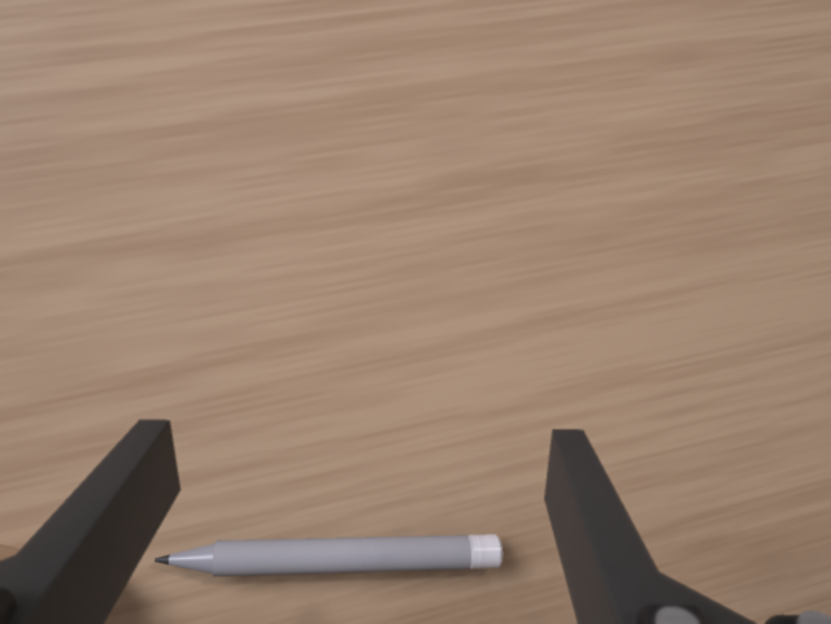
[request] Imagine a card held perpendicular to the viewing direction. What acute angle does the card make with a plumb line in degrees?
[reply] 81
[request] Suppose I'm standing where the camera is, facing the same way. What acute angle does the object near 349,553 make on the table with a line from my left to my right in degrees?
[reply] 2
